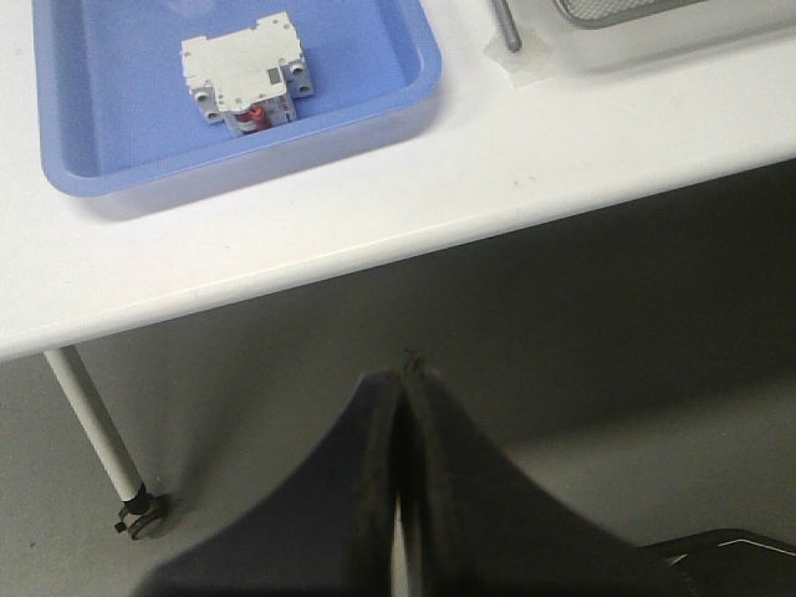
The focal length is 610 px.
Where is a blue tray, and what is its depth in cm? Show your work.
Position in the image: (120, 121)
Endpoints: (39, 98), (422, 98)
Apparent size = 422 - 39 = 383 px
Real size ≈ 25.1 cm
Depth = focal length × real size / apparent size = 610 × 25.1 / 383 = 40.0 cm
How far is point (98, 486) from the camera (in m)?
1.122
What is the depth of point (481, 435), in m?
0.091
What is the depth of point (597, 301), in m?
1.171
